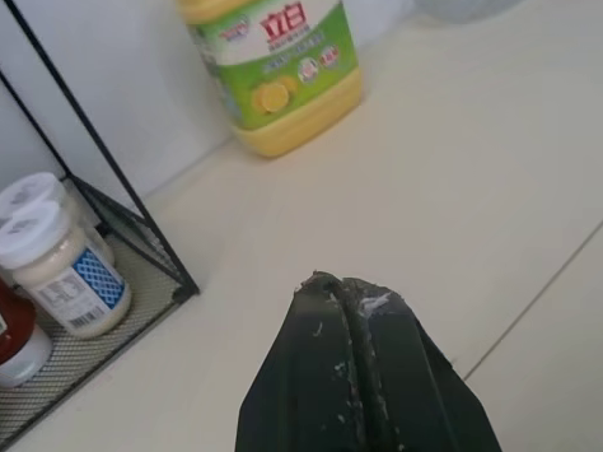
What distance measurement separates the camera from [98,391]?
0.35m

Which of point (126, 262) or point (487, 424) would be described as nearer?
point (487, 424)

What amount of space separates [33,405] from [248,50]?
33.9 centimetres

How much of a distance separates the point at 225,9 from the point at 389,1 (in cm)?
34.5

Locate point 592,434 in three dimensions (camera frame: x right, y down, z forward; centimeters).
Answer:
(13.3, 9.6, 22.3)

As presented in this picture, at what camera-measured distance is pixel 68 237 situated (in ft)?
1.17

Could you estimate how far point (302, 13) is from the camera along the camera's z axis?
0.47 meters

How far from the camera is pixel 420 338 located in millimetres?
72

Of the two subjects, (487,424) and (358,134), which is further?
(358,134)

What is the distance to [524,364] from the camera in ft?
0.84

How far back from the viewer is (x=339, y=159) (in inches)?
19.07

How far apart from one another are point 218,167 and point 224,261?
6.71 inches

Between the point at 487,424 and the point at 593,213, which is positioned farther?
the point at 593,213

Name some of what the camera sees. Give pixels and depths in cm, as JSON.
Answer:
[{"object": "detergent jug", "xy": [272, 37], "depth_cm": 45.8}]

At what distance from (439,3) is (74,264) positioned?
0.53 m

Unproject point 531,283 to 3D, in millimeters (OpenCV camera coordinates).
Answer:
(136, 34, 295)

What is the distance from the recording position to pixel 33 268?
1.125 feet

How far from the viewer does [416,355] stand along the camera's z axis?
0.07 meters
